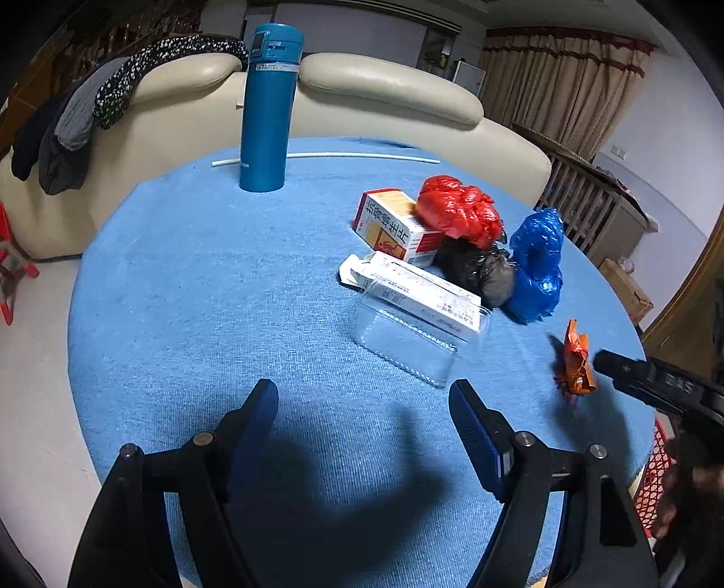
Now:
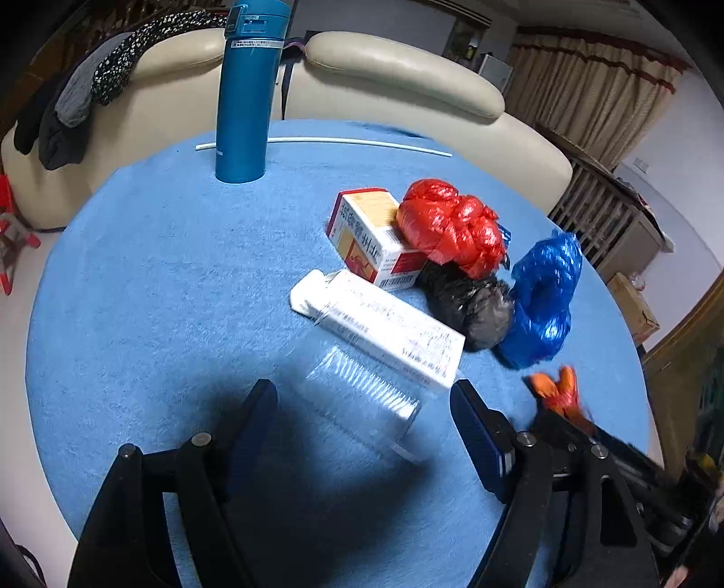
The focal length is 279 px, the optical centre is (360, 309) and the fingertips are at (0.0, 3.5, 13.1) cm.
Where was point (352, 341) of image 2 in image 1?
[395, 303]
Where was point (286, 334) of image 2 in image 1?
[339, 302]
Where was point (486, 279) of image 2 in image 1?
[491, 249]
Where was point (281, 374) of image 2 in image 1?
[342, 332]
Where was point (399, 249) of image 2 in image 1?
[422, 231]
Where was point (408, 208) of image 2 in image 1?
[426, 198]
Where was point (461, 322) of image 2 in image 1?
[476, 285]
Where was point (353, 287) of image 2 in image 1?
[389, 262]
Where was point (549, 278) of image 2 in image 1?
[540, 244]
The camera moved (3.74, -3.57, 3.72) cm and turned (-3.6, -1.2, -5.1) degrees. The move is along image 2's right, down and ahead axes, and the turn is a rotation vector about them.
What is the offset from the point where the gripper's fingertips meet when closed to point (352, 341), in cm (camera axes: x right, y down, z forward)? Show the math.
Match in image 1: (395, 303)
Lens distortion: small
Corrected for the turn = (395, 303) rotated by (3.6, 1.2, 5.1) degrees = (402, 289)
Disparity in y = 289 - 341 = -52 px
Pixels from centre = 289 - 309 = -20 px
Depth = (focal length * move down - pixels from centre * move ahead) / disparity = (279 * (-3.57) - (-20) * 3.72) / (-52) = (-996.03 - (-74.4)) / (-52) = -921.63 / (-52) = 17.7 cm
Right of the camera = (x - centre x) * depth / focal length = (352 - 360) * 17.7 / 279 = -0.5 cm
Down from the camera = (y - centre y) * depth / focal length = (341 - 309) * 17.7 / 279 = 2.0 cm
Offset = (right, down, depth) - fingertips = (-0.5, 2.0, 17.7) - (0.0, 3.5, 13.1) = (-0.5, -1.5, 4.6) cm
If I closed now, would that point be between the fingertips? no
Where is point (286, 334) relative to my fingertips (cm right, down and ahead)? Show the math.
Match in image 1: (339, 302)
Lens distortion: small
Corrected for the turn = (339, 302) rotated by (3.6, 1.2, 5.1) degrees = (346, 283)
Disparity in x = 346 - 286 = 60 px
Pixels from centre = 346 - 360 = -14 px
Depth = (focal length * move right - pixels from centre * move ahead) / disparity = (279 * 3.74 - (-14) * 3.72) / 60 = (1043.46 - (-52.08)) / 60 = 1095.54 / 60 = 18.3 cm
Right of the camera ~ -5.0 cm
Down from the camera ~ 1.7 cm
Offset = (right, down, depth) - fingertips = (-5.0, 1.7, 18.3) - (0.0, 3.5, 13.1) = (-5.0, -1.8, 5.2) cm
If I closed now, would that point be between the fingertips? no
